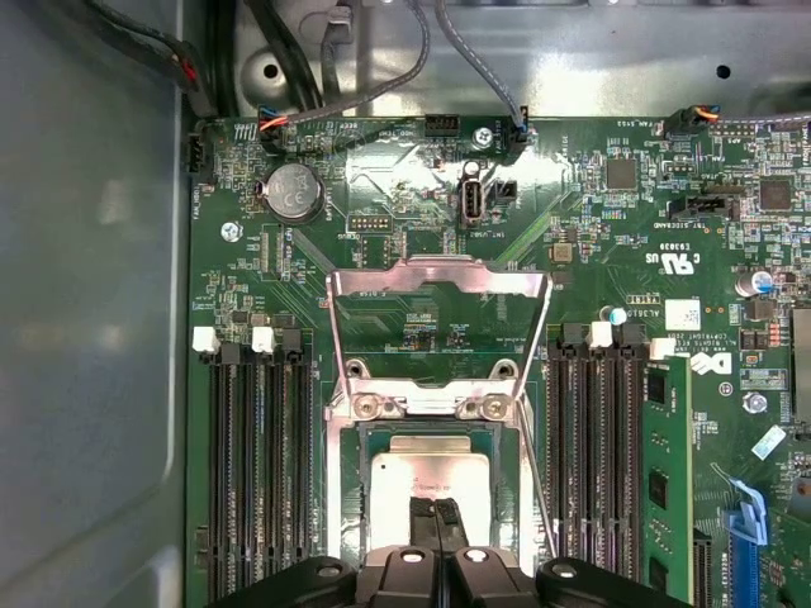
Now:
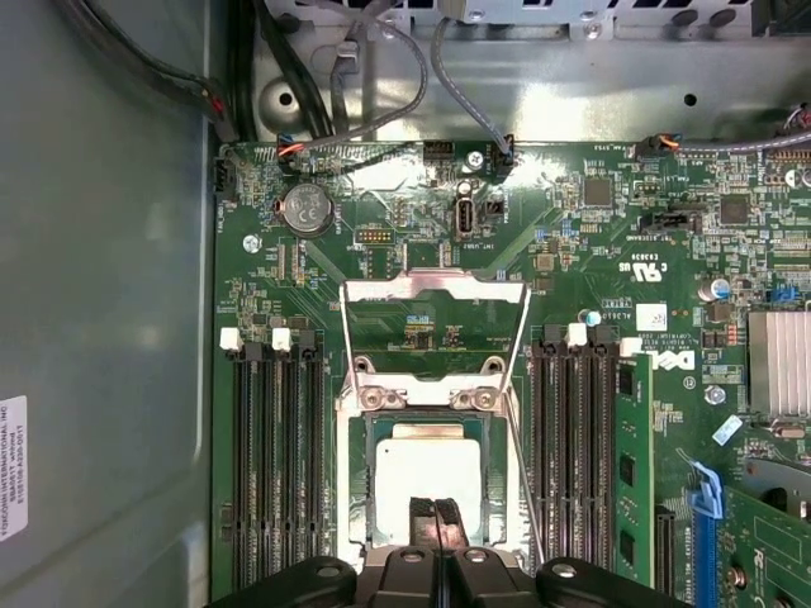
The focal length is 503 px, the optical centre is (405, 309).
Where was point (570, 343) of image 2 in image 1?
[593, 345]
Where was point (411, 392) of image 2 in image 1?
[411, 399]
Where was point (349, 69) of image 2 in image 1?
[341, 37]
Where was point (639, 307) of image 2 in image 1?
[668, 303]
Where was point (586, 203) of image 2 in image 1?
[608, 186]
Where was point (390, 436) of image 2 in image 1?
[387, 450]
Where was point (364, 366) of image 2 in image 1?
[358, 370]
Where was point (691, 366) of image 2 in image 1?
[727, 370]
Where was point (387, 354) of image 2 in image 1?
[383, 356]
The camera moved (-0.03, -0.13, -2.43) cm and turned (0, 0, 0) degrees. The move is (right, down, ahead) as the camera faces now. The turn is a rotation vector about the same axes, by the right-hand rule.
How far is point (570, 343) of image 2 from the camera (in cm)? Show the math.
Match in image 1: (593, 345)
Lens distortion: small
Corrected for the turn = (593, 345) rotated by (0, 0, 0) degrees = (593, 345)
Disparity in x = 593 - 570 = 23 px
Pixels from centre = 593 - 405 = 188 px
Depth = (focal length * move right - pixels from centre * move ahead) / disparity = (503 * (-0.03) - 188 * (-2.43)) / 23 = (-15.09 - (-456.84)) / 23 = 441.75 / 23 = 19.2 cm
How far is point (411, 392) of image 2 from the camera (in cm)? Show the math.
Match in image 1: (411, 399)
Lens distortion: small
Corrected for the turn = (411, 399) rotated by (0, 0, 0) degrees = (411, 399)
Disparity in y = 399 - 392 = 7 px, too small to triangulate
Depth by eye: about 20.4 cm
